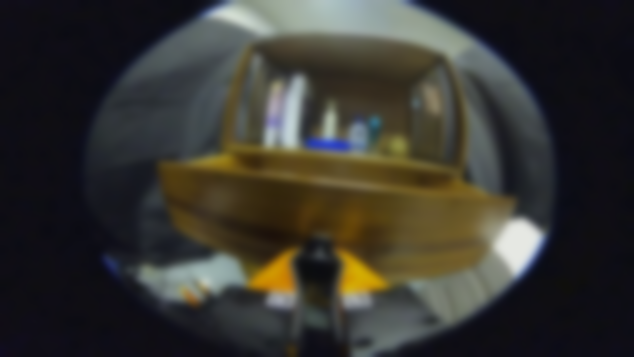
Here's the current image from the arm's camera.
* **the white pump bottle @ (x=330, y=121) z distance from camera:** 50 cm
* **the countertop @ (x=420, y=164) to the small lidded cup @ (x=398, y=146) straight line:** 25 cm
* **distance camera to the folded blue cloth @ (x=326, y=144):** 47 cm
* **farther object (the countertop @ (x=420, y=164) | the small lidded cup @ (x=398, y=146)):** the small lidded cup
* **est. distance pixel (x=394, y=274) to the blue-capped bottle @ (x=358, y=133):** 46 cm
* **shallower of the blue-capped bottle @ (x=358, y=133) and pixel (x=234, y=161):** pixel (x=234, y=161)
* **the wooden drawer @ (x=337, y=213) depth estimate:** 14 cm
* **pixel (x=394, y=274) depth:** 16 cm
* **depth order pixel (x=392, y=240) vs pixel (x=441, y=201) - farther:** pixel (x=392, y=240)
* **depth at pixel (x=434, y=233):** 14 cm
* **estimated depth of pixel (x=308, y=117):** 52 cm
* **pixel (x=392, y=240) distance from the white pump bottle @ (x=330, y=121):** 48 cm
